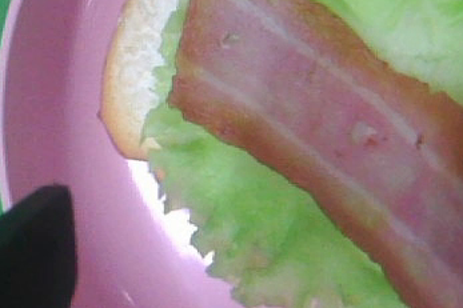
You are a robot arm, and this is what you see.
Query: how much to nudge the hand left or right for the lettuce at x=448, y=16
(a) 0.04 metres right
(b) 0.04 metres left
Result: a
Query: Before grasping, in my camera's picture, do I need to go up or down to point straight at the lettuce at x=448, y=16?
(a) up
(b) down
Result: a
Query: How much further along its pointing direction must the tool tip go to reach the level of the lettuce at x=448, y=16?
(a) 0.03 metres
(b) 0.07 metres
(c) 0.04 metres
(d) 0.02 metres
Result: b
